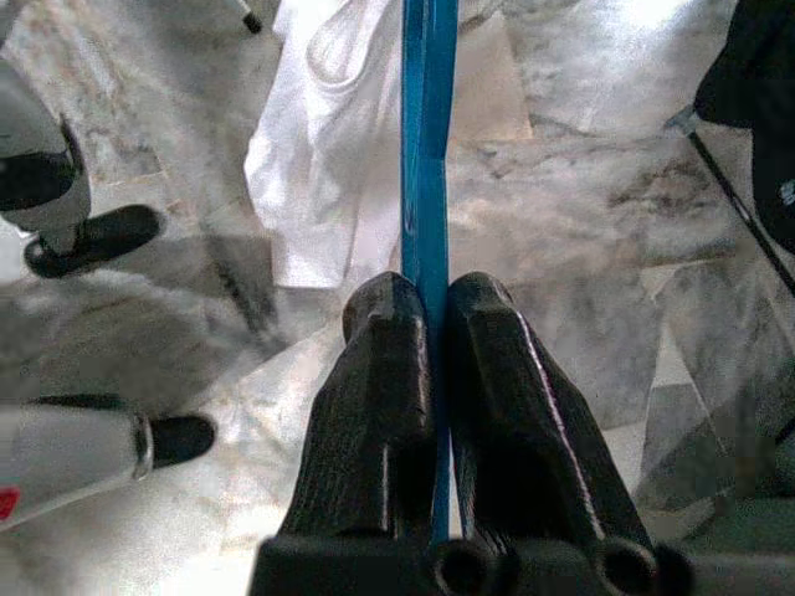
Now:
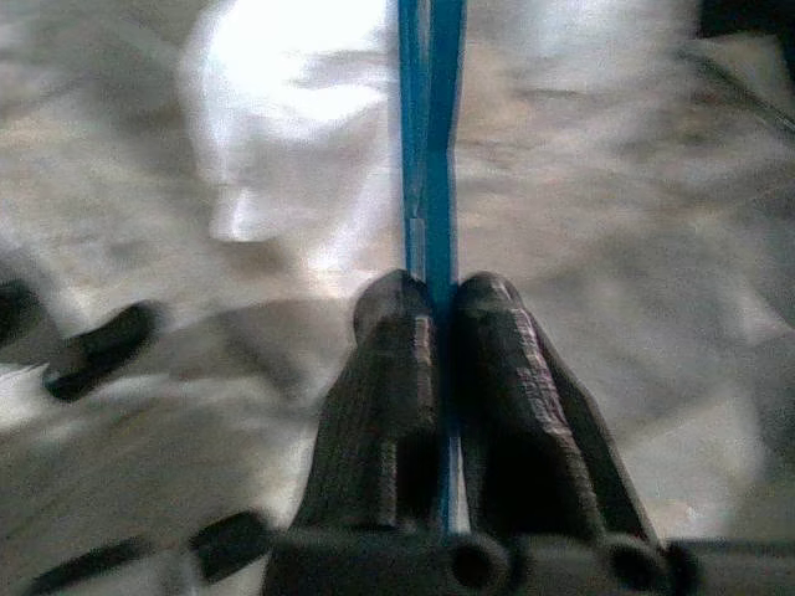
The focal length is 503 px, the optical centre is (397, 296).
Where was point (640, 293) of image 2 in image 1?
[578, 318]
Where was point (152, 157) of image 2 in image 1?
[177, 73]
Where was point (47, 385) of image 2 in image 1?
[31, 257]
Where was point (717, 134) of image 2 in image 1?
[681, 200]
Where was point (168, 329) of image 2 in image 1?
[156, 237]
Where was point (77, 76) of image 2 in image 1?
out of view
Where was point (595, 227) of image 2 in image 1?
[557, 251]
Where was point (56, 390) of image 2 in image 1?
[39, 264]
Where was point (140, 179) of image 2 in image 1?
[162, 91]
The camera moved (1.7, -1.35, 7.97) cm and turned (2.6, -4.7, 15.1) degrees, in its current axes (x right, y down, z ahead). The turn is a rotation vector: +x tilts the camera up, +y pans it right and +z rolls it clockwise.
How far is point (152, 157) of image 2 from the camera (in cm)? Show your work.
Match in image 1: (177, 73)
Lens distortion: small
Corrected for the turn = (177, 73) rotated by (-2.6, 4.7, -15.1) degrees = (183, 163)
Parallax in x = 183 - 152 = 31 px
Pixels from centre = 183 - 397 = -214 px
Depth = (focal length * move right - pixels from centre * move ahead) / parallax = (503 * 1.7 - (-214) * 7.97) / 31 = (855.1 - (-1705.58)) / 31 = 2560.68 / 31 = 82.6 cm
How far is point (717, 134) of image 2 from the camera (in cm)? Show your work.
Match in image 1: (681, 200)
Lens distortion: small
Corrected for the turn = (681, 200) rotated by (-2.6, 4.7, -15.1) degrees = (700, 141)
Parallax in x = 700 - 717 = -17 px
Pixels from centre = 700 - 397 = 303 px
Depth = (focal length * move right - pixels from centre * move ahead) / parallax = (503 * 1.7 - 303 * 7.97) / (-17) = (855.1 - 2414.91) / (-17) = -1559.81 / (-17) = 91.8 cm
